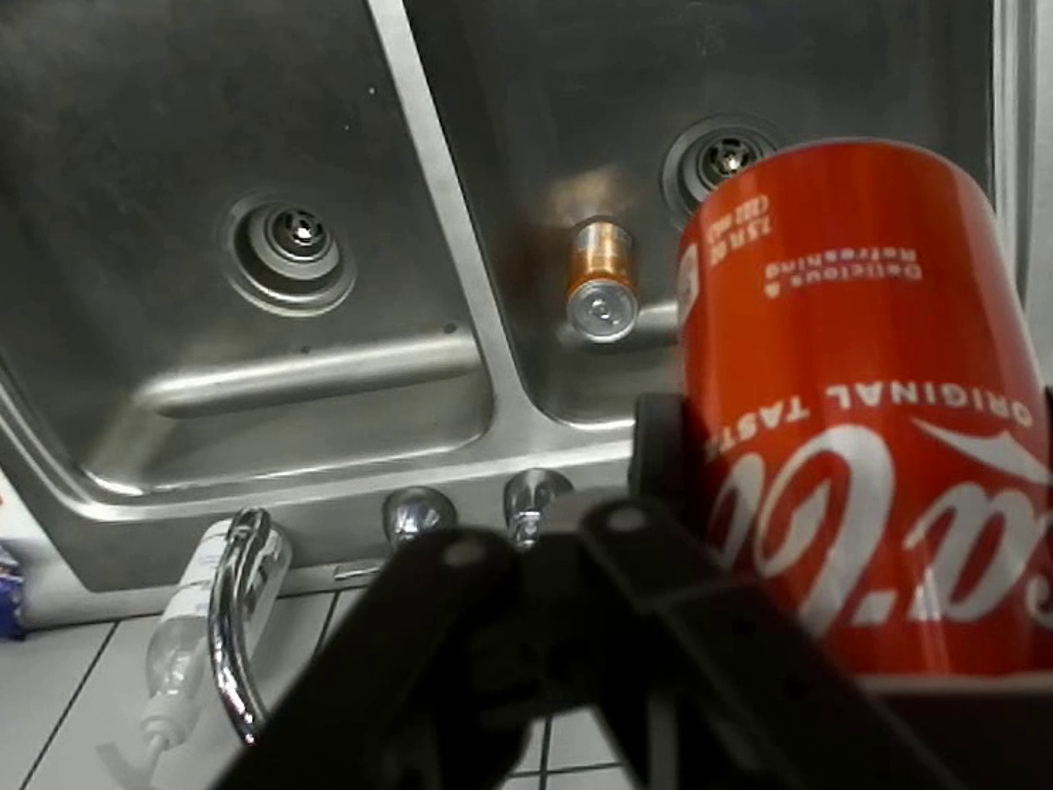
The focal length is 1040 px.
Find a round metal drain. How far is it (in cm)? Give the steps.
Pixel: (288, 268)
Edge pixels: (226, 257), (347, 257)
Span in pixels = 347 - 226 = 121 px
Actual span ≈ 10.0 cm
Distance = focal length · actual span / span in pixels = 1040 · 10.0 / 121 = 86.0 cm
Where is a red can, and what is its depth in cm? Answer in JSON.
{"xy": [880, 488], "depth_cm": 12.9}
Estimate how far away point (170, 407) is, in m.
0.93
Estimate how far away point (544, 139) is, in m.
0.80
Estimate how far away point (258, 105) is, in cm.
80.0
